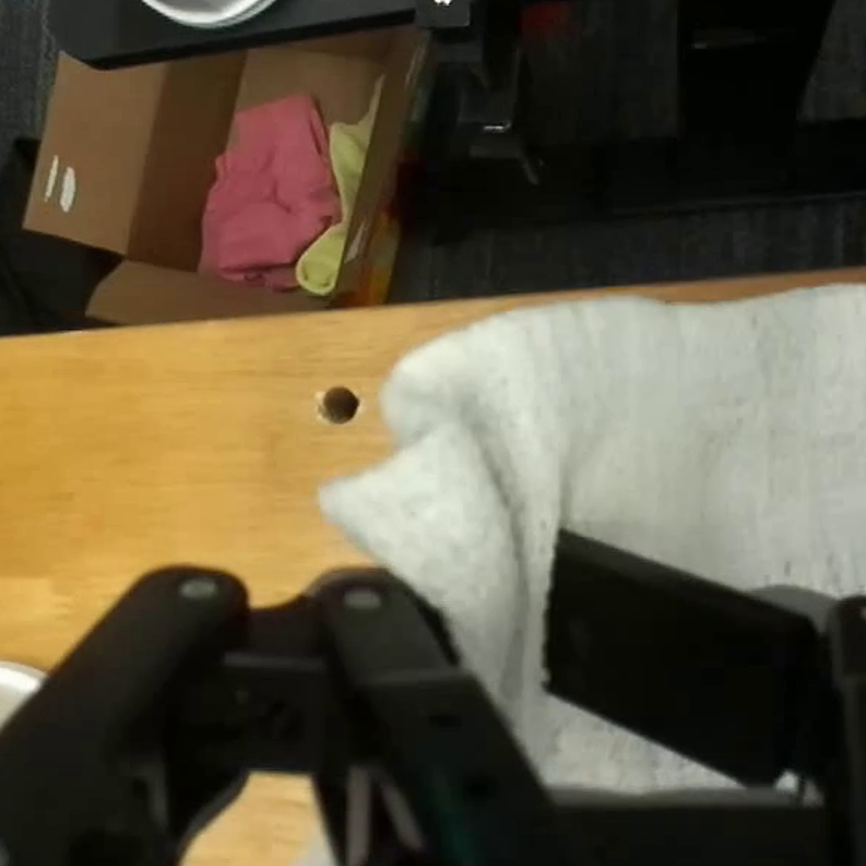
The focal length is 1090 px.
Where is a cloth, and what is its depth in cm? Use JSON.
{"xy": [273, 206], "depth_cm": 118.3}
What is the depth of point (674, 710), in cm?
10.5
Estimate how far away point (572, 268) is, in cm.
113.2
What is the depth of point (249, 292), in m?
1.161
